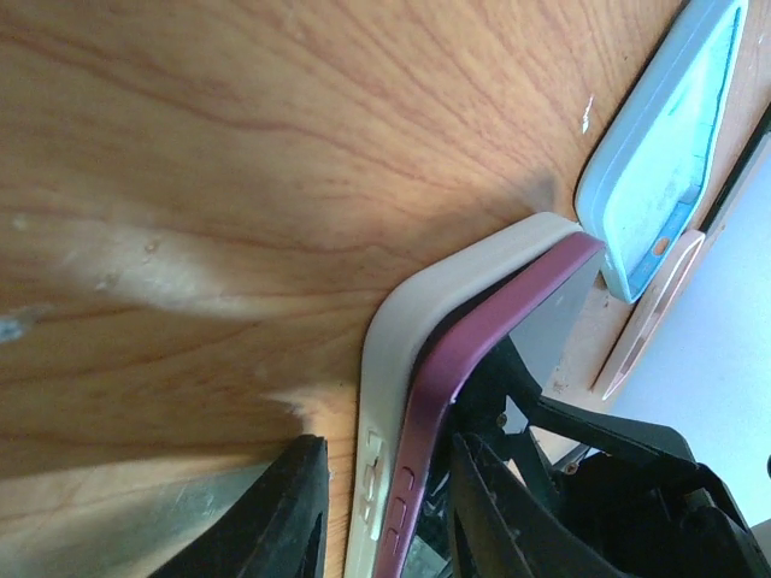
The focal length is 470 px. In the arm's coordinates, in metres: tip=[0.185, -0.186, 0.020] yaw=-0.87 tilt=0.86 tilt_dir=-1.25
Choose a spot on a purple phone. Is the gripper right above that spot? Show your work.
Purple phone: pixel (528, 300)
Where the gripper would land: (388, 462)
Offset right in the image ~ 0.034 m
Offset up in the image ~ 0.025 m
Image right, in the arm's axes = (cos(yaw), sin(yaw)) = (cos(-0.87), sin(-0.87)) = (0.645, -0.764)
Image up, in the arm's axes = (-sin(yaw), cos(yaw)) = (0.764, 0.645)
Move = offset right * image right + offset up * image up = 0.034 * (0.645, -0.764) + 0.025 * (0.764, 0.645) = (0.041, -0.010) m
Goal = tip + move = (0.185, -0.186) + (0.041, -0.010) = (0.226, -0.196) m
Distance to move = sqrt(0.041**2 + (-0.010)**2) = 0.042 m
Lined up (within 0.02 m)? 0.042 >= 0.02, so no
